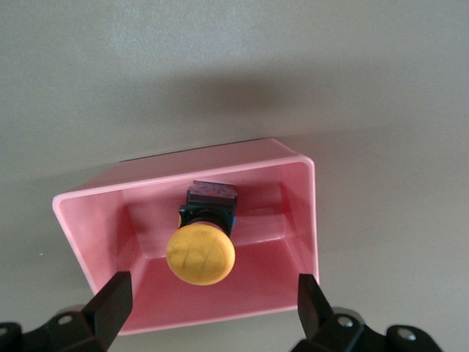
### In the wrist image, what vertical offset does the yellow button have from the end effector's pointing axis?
0.8 in up.

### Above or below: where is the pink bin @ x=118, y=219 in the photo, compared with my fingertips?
Above.

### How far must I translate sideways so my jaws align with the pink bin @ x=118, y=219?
3.1 in left.

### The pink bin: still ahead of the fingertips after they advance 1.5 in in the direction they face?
Yes.

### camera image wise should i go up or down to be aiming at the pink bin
Up.

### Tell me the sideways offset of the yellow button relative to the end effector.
0.4 in left.

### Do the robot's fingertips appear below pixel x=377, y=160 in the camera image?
Yes.

